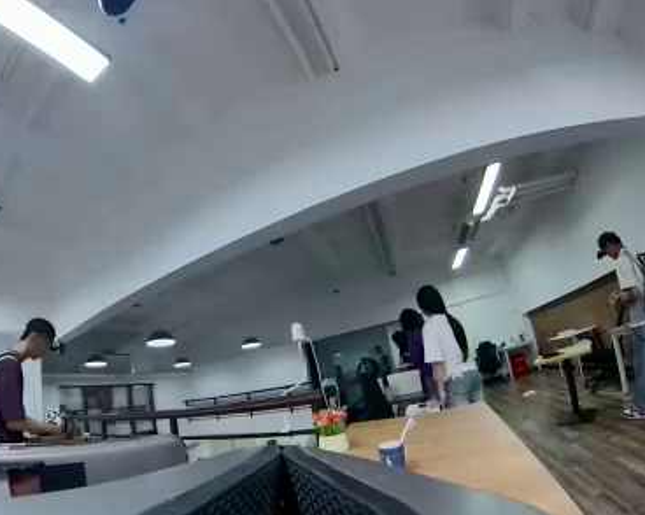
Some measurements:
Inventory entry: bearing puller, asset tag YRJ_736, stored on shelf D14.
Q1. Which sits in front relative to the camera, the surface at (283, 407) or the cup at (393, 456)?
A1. the cup at (393, 456)

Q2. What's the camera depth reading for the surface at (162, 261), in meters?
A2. 2.13 m from the camera.

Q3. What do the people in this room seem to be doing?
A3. They seem to be standing and working at separate tables or workstations.

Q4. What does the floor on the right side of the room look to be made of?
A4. Wood or wood-look planks

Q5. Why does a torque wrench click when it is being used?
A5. It clicks to signal that the set tightening torque has been reached.

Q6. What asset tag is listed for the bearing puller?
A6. The bearing puller's asset tag is YRJ_736.

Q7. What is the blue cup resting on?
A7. The blue cup is on the light wooden tabletop.

